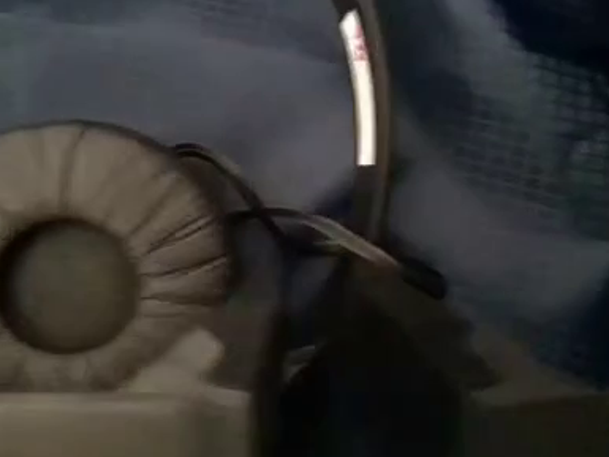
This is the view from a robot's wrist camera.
Question: In an image editor, if I drag the gripper horizontally until it overlaps the ear cup, which direction, left or right, do I drag?
Options: right | left
Answer: left

Question: Panning which way, right or left, would be sensible if you want the ear cup centred in the shot?
Options: left | right
Answer: left

